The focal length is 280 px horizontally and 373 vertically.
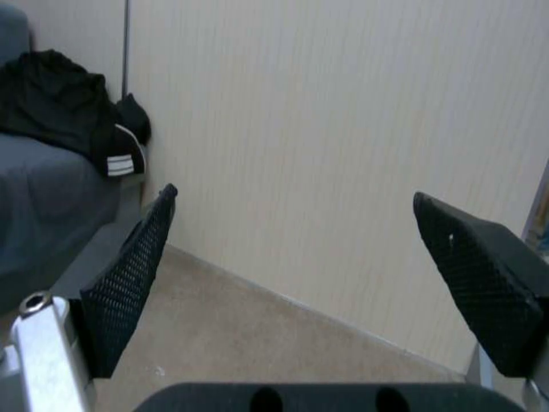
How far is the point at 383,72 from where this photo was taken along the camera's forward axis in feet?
2.579

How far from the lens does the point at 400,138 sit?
80.4 cm

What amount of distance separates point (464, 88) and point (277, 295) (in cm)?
73.4

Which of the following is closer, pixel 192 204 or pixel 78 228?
pixel 78 228

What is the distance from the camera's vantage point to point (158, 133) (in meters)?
1.025

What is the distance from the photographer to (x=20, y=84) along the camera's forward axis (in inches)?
35.84

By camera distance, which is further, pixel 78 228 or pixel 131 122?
pixel 131 122

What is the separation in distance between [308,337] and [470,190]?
0.564m

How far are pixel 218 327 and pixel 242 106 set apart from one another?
1.723ft

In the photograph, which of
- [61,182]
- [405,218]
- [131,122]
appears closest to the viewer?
[61,182]

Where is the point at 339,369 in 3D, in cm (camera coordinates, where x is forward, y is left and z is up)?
(78.6, -18.3, -34.0)

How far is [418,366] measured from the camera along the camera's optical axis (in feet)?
2.828

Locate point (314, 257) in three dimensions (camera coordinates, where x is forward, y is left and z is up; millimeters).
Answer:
(940, -131, -123)

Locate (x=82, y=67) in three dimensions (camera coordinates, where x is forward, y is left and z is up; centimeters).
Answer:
(102.3, 71.3, 39.1)

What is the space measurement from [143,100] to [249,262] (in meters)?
0.589

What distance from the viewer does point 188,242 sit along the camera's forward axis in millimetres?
1074

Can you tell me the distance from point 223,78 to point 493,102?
779mm

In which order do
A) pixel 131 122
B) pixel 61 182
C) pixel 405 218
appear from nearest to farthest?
pixel 61 182 < pixel 405 218 < pixel 131 122

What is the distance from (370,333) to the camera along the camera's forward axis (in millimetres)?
931

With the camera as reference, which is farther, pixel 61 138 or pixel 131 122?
pixel 131 122

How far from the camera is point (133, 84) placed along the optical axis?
1019 mm

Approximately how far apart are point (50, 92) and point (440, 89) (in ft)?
3.922

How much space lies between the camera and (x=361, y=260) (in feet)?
2.944
